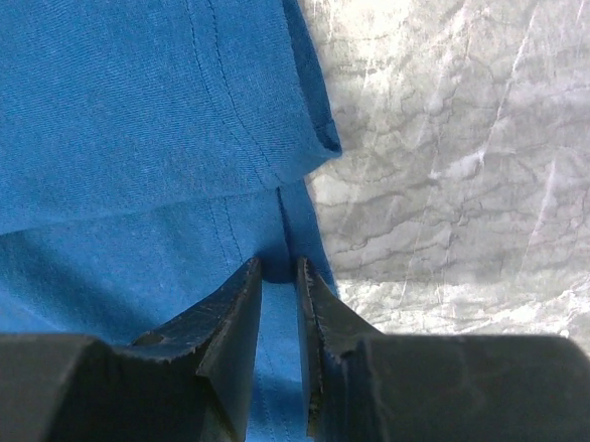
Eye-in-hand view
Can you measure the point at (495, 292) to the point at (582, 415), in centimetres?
Roughly 12.5 centimetres
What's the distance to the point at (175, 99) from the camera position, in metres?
Roughly 0.121 metres
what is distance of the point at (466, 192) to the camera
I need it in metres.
Roughly 0.126 metres
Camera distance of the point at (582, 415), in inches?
Roughly 1.2 inches
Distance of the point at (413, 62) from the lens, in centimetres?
Roughly 10.9 centimetres
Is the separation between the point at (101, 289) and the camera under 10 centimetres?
No
